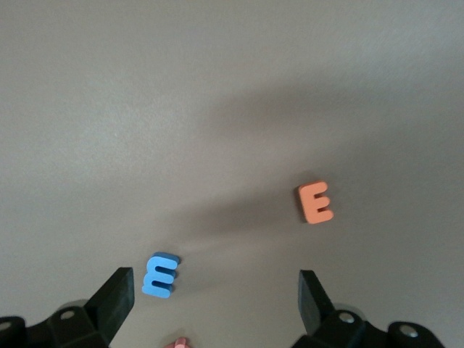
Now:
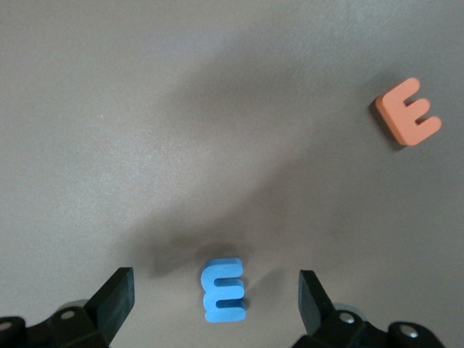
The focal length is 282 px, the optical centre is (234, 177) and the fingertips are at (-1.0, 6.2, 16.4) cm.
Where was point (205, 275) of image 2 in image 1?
[151, 261]
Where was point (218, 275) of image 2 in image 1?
[159, 264]
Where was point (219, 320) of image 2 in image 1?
[150, 293]
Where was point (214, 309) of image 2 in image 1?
[149, 285]
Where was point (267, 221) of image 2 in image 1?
[204, 239]
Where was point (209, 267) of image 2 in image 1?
[155, 257]
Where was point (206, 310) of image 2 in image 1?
[143, 284]
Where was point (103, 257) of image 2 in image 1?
[87, 227]
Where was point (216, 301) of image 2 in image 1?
[152, 281]
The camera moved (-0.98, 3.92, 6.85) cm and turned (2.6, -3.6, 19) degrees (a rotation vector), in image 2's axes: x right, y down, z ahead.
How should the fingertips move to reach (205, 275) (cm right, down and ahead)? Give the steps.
Same point in image 1: (151, 261)
Lens distortion: small, but the shift is too small to rely on once the turn is undone
Depth by eye ≈ 16.0 cm
Right of the camera = (x - centre x) * depth / focal length = (205 - 234) * 16.0 / 282 = -1.6 cm
Down from the camera = (y - centre y) * depth / focal length = (275 - 177) * 16.0 / 282 = 5.6 cm
Offset = (right, down, depth) - fingertips = (-1.6, 5.6, 16.0) - (-1.0, 6.2, 16.4) = (-0.6, -0.6, -0.4) cm
Would the fingertips close on that exact spot? yes
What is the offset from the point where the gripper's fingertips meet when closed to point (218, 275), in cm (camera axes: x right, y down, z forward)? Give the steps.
Same point in image 1: (159, 264)
Lens distortion: small
With the camera's turn undone = (159, 264) rotated by (-2.6, 3.6, -19) degrees = (211, 294)
Disparity in y = 294 - 275 = 19 px
Pixels from centre = 294 - 177 = 117 px
Depth = (focal length * move down - pixels from centre * move ahead) / disparity = (282 * 3.92 - 117 * 6.85) / 19 = (1105.44 - 801.45) / 19 = 303.99 / 19 = 16.0 cm
Right of the camera = (x - centre x) * depth / focal length = (218 - 234) * 16.0 / 282 = -0.9 cm
Down from the camera = (y - centre y) * depth / focal length = (275 - 177) * 16.0 / 282 = 5.6 cm
Offset = (right, down, depth) - fingertips = (-0.9, 5.6, 16.0) - (-1.0, 6.2, 16.4) = (0.1, -0.6, -0.4) cm
Would the fingertips close on that exact spot? yes
